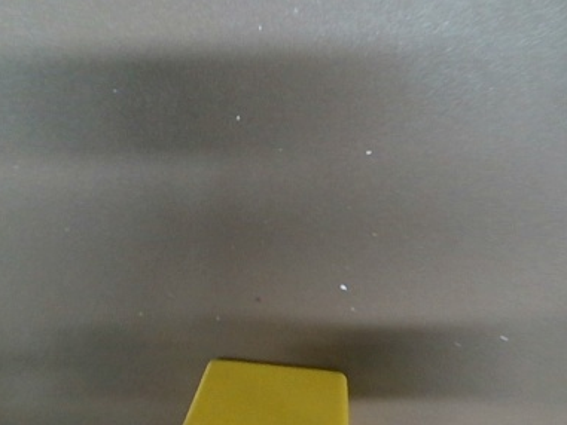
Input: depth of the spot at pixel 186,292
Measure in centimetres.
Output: From the viewpoint of this photo, the spot at pixel 186,292 is 19.6 centimetres away.
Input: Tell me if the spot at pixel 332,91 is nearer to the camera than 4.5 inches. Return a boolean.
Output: false
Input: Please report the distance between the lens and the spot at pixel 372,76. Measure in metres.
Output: Looking through the camera, the spot at pixel 372,76 is about 0.172 metres away.
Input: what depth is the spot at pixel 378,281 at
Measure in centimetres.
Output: The z-distance from the camera to the spot at pixel 378,281 is 18.8 centimetres.
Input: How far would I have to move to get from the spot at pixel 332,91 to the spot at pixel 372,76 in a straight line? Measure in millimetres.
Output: The Euclidean distance from the spot at pixel 332,91 to the spot at pixel 372,76 measures 13 millimetres.
